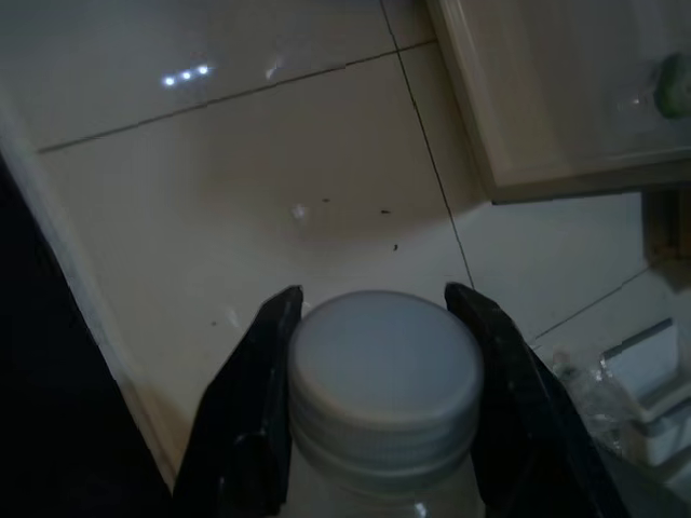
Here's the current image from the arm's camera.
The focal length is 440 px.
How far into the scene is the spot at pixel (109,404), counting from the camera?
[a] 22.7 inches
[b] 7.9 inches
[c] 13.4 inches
a
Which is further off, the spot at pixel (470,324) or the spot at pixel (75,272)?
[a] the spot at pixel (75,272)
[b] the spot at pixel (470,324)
a
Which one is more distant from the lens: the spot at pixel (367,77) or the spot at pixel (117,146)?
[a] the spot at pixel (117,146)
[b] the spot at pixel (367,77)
b
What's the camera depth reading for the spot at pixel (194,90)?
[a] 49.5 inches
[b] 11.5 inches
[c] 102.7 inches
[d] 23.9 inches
d
